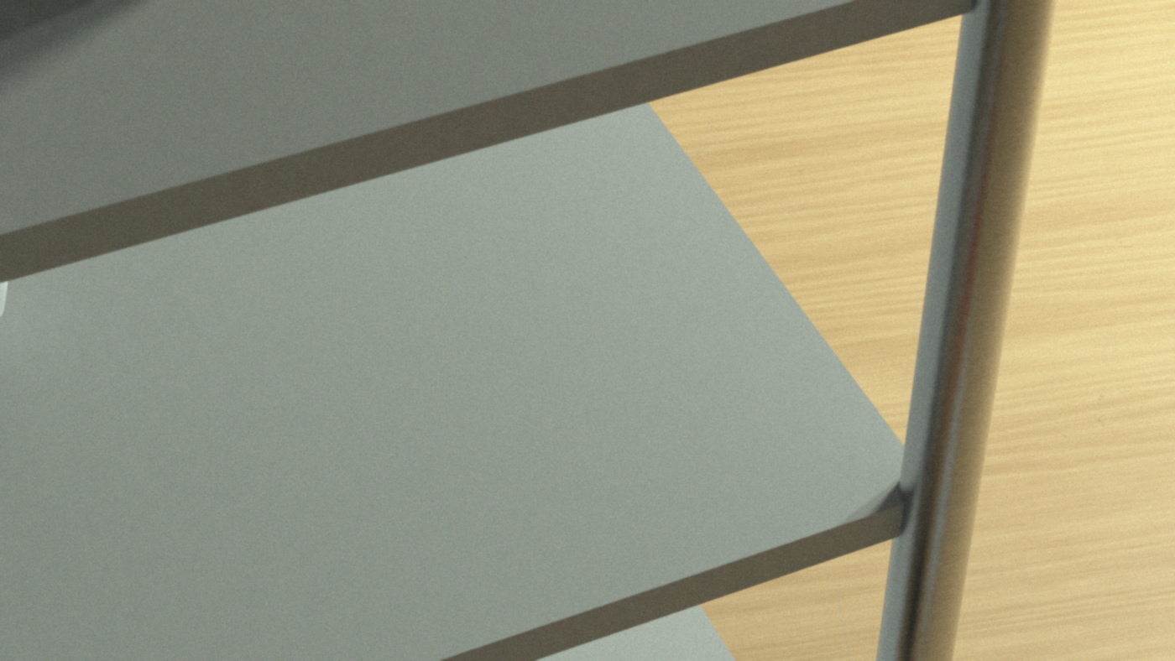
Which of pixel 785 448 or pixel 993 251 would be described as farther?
pixel 785 448

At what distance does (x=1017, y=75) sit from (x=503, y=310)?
16.4cm

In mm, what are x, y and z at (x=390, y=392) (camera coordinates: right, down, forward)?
(-43, 14, 644)

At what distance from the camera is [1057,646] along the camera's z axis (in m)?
0.97

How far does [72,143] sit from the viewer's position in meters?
0.49

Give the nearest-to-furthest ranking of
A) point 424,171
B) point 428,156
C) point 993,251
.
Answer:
point 428,156 → point 993,251 → point 424,171

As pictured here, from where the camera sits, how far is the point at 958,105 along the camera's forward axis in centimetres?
54.9

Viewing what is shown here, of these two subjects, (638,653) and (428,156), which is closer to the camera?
(428,156)

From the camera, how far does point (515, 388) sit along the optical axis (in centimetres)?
64.6

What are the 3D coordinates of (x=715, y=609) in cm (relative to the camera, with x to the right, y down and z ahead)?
(4.2, 9.2, 98.3)

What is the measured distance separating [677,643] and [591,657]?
0.076 ft

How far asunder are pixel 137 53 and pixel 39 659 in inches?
5.64

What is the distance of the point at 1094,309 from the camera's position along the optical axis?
1.09 m

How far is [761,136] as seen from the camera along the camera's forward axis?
1.16m

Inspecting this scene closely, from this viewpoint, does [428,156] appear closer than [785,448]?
Yes

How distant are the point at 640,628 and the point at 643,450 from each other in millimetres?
156

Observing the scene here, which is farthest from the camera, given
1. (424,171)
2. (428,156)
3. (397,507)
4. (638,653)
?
(638,653)

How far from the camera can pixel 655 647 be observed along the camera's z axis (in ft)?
2.54

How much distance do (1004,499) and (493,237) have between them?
0.39 m

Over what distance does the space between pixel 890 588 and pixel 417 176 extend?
0.15m

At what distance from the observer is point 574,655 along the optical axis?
77.3 centimetres

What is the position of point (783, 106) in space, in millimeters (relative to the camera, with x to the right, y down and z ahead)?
(77, -89, 1174)

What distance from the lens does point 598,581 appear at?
60.6cm
